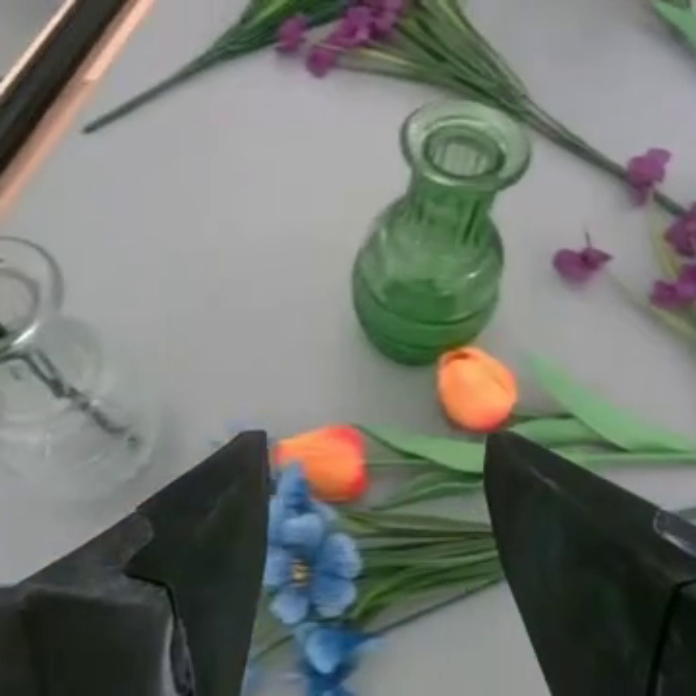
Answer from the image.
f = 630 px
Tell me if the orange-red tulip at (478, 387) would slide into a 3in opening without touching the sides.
yes
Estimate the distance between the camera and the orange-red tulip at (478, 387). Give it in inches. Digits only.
11.9
